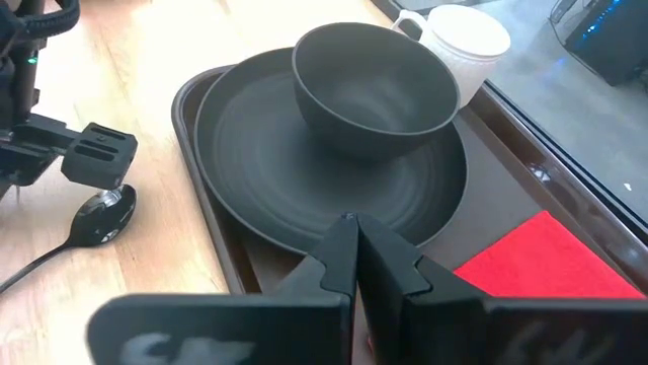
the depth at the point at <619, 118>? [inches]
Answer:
About 78.2 inches
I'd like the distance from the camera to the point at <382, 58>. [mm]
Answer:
About 337 millimeters
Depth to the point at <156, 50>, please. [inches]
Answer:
About 14.8 inches
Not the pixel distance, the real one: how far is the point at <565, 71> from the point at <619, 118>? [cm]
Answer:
About 45.3 centimeters
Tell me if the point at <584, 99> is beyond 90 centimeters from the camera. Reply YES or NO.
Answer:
YES
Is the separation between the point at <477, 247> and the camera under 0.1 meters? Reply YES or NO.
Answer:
NO
